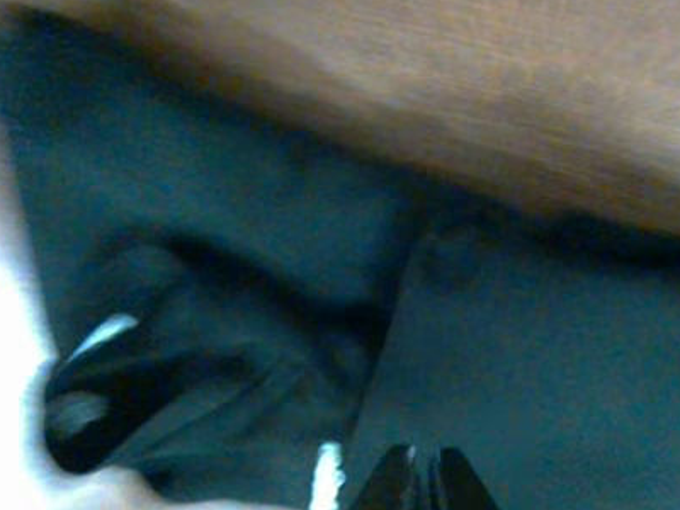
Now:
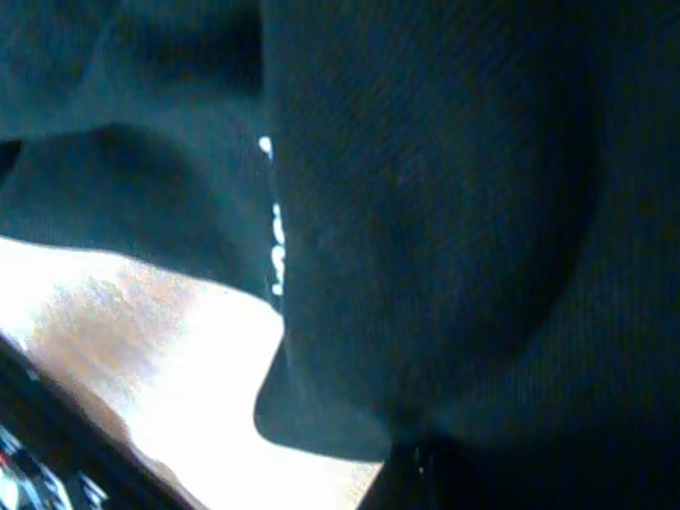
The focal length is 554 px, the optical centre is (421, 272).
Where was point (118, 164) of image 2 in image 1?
[237, 451]
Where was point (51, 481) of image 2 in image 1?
out of view
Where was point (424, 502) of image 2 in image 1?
on the gripper
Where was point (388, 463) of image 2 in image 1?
on the gripper
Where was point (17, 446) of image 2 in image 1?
out of view
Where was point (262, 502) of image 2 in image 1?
out of view
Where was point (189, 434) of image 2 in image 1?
out of view
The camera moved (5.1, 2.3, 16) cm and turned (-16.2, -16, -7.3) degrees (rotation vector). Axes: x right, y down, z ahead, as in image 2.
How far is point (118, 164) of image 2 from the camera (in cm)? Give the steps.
Match in image 1: (237, 451)
Lens distortion: small
Without the rotation = (237, 451) rotated by (16.2, 16, 7.3) degrees = (393, 270)
Shift in x = 393 - 118 = 275 px
Pixels from centre = 393 - 421 = -28 px
Depth = (focal length * move right - pixels from centre * move ahead) / shift = (554 * 5.1 - (-28) * 16) / 275 = (2825.4 - (-448)) / 275 = 3273.4 / 275 = 11.9 cm
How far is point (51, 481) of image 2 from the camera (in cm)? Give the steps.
Match in image 1: out of view, so can't triangulate
Depth by eye ≈ 29.4 cm
